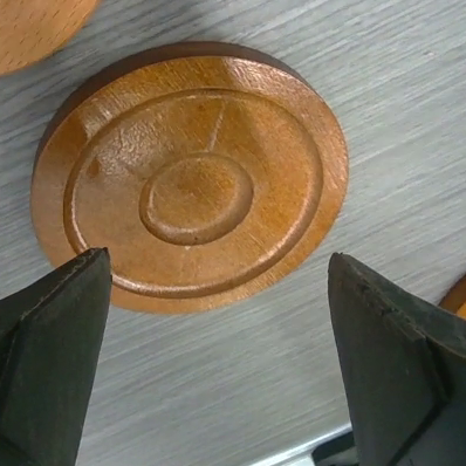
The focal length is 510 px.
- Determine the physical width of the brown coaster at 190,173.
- 10.6 centimetres
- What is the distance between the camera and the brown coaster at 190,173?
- 17.1 centimetres
